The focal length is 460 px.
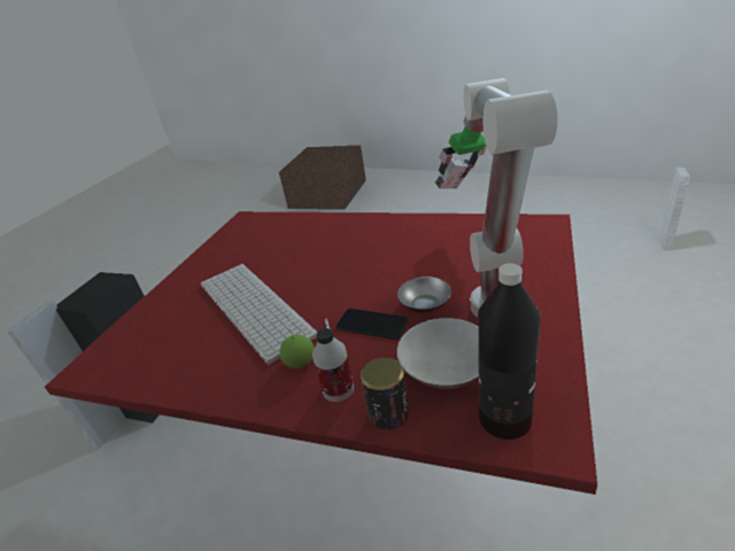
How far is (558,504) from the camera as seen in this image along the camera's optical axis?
5.227 ft

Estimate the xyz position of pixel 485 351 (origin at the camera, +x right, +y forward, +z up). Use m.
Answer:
(0.176, 0.691, -0.114)

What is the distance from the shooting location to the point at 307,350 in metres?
0.951

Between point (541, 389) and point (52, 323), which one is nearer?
point (541, 389)

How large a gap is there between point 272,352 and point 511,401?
519 millimetres

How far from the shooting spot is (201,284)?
1300 millimetres

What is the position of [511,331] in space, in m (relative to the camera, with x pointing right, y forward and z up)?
(0.200, 0.641, -0.077)

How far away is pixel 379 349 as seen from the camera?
0.994 m

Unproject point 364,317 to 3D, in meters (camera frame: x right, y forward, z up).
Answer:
(-0.007, 1.079, -0.098)

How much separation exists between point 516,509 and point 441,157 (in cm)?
122.5

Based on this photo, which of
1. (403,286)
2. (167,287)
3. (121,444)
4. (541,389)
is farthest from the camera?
(121,444)

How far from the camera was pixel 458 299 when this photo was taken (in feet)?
3.610

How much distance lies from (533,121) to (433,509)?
1430mm

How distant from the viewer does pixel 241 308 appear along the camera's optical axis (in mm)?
1166

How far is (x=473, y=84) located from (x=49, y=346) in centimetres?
183.5

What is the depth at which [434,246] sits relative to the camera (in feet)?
4.320

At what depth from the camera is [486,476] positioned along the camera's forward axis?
5.620 ft

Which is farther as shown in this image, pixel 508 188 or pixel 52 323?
pixel 52 323

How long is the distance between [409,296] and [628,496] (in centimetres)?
115.7

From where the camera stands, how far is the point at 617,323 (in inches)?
89.81

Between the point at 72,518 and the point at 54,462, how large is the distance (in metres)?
0.361

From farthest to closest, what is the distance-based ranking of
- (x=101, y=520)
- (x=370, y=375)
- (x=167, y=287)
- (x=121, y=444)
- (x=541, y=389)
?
(x=121, y=444) → (x=101, y=520) → (x=167, y=287) → (x=541, y=389) → (x=370, y=375)
